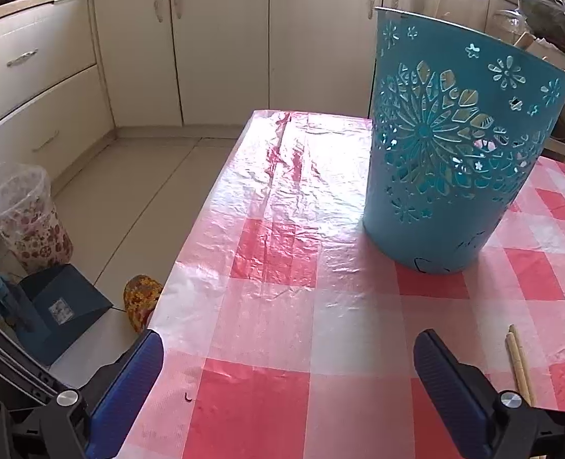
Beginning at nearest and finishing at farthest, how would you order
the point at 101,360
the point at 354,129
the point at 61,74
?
the point at 354,129 < the point at 101,360 < the point at 61,74

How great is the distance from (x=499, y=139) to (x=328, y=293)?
0.437 ft

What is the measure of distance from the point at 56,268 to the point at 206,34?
3.039 feet

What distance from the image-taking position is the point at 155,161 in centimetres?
116.1

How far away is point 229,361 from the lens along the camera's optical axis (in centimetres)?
15.3

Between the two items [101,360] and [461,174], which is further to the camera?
[101,360]

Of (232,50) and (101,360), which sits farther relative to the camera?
(232,50)

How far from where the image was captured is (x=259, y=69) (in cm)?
103.9

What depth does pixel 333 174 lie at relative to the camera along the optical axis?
0.289 metres

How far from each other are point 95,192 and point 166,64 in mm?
569

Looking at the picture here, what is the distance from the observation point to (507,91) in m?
0.105

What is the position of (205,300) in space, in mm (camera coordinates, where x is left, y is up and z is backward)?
(46, -42, -180)

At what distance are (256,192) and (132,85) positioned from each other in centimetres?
121.6

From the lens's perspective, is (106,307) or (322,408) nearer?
(322,408)

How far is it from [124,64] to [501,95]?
4.511ft

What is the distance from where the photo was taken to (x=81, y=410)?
0.196 feet

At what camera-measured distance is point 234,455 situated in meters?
0.115

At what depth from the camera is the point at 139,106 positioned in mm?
1197

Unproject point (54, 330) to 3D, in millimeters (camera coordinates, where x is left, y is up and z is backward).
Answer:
(505, -215, -531)

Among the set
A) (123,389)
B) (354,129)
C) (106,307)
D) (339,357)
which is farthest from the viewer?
(106,307)

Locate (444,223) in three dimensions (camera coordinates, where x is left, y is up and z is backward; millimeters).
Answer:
(-97, 5, -171)

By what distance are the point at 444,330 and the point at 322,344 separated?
0.259 feet

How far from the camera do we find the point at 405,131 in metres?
0.155
